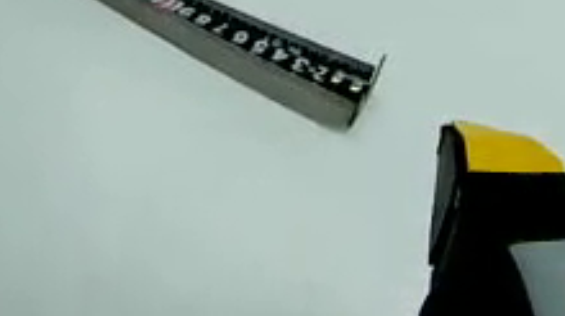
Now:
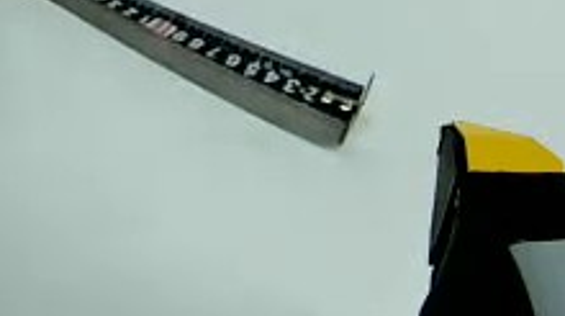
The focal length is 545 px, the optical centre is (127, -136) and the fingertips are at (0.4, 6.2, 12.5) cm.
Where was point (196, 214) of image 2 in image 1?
[197, 194]
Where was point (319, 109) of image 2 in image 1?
[328, 88]
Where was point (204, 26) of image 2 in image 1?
[211, 2]
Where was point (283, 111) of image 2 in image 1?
[291, 90]
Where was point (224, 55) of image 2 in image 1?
[232, 31]
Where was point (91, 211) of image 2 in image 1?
[88, 190]
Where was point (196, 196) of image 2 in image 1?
[197, 176]
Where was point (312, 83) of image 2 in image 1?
[321, 62]
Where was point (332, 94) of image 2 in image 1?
[342, 73]
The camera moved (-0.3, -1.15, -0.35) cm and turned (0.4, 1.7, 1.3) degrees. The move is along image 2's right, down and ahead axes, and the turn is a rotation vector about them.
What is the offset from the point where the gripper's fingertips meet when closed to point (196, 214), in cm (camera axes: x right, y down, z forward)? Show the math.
Same point in image 1: (197, 194)
Lens distortion: too large to triangulate
Depth: about 17.6 cm
Right of the camera: about 2.6 cm
Down from the camera: about 13.4 cm
From the fingertips = (right, down, depth) - fingertips = (2.6, 13.4, 17.6) - (0.4, 6.2, 12.5) = (2.2, 7.2, 5.1) cm
If I closed now, would that point be between the fingertips? no
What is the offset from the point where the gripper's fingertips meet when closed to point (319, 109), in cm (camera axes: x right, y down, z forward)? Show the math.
Same point in image 1: (328, 88)
Lens distortion: too large to triangulate
Depth: about 19.7 cm
Right of the camera: about 7.9 cm
Down from the camera: about 10.0 cm
From the fingertips = (right, down, depth) - fingertips = (7.9, 10.0, 19.7) - (0.4, 6.2, 12.5) = (7.5, 3.8, 7.2) cm
If I closed now, would that point be between the fingertips? no
